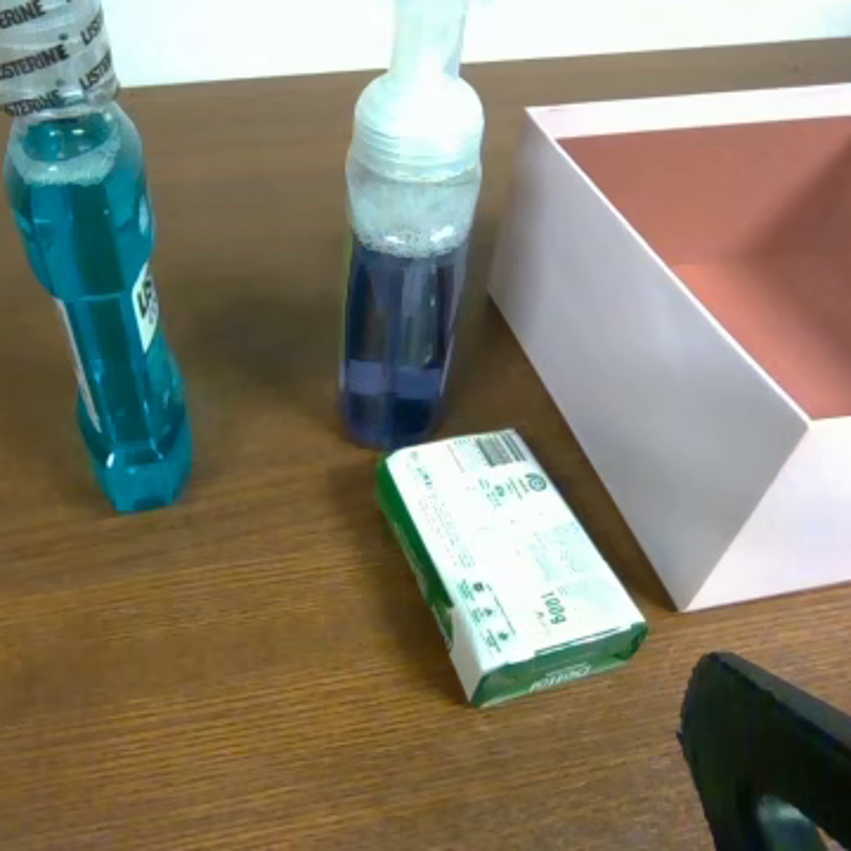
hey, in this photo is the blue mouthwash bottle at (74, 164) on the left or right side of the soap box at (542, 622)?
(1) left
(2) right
(1)
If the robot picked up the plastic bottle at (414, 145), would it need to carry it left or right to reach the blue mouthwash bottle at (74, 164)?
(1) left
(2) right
(1)
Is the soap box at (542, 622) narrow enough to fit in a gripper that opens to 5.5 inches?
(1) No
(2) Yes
(2)
